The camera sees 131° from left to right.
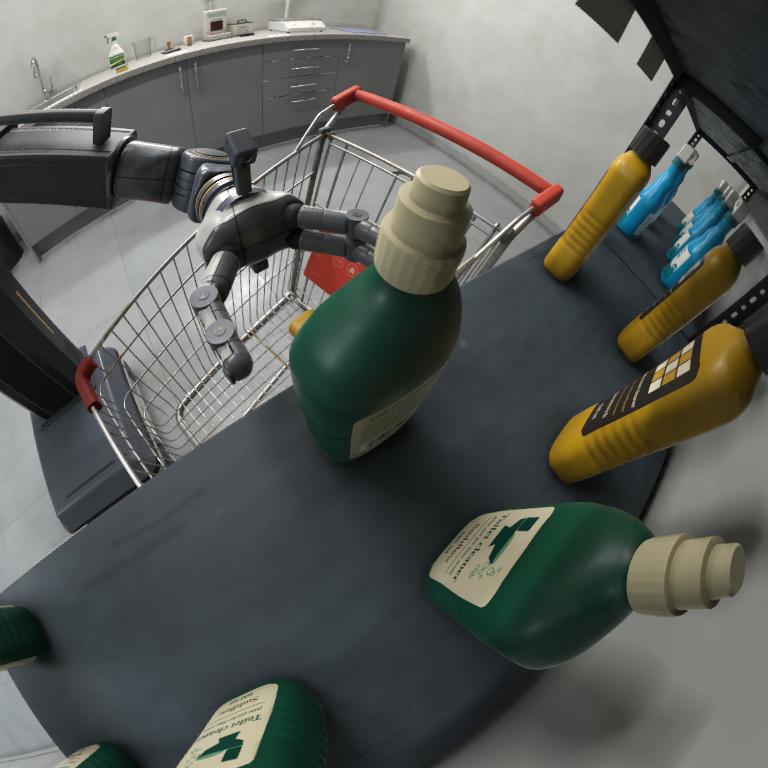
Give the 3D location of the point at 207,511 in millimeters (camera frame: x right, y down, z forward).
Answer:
(-137, 99, 222)

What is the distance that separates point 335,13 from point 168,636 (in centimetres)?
351.7

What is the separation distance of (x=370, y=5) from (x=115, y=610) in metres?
3.724

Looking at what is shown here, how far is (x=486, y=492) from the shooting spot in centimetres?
26.9

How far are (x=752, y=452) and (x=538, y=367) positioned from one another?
0.273m

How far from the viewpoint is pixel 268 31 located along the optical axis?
1327 mm

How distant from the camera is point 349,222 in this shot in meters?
0.224

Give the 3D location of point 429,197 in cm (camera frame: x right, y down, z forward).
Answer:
(1.3, -5.3, 8.4)

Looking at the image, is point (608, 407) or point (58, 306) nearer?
point (608, 407)

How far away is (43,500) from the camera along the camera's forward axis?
0.818 m

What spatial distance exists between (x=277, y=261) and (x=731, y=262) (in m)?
1.650

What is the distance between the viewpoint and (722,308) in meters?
0.466

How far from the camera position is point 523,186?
203.2cm

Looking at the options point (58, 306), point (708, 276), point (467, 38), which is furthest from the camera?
point (467, 38)

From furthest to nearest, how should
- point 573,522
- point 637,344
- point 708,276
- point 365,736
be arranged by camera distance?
point 637,344 > point 708,276 > point 365,736 > point 573,522

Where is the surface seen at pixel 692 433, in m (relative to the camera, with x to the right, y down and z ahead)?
(0.199, 0.032, 0.150)

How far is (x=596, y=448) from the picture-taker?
23.2 cm

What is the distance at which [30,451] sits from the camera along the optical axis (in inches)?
34.41

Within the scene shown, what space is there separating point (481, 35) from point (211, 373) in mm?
2753

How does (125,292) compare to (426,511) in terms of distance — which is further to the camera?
(125,292)

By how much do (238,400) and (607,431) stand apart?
1.214 meters

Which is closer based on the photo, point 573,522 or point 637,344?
point 573,522

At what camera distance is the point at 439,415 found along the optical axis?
11.51 inches
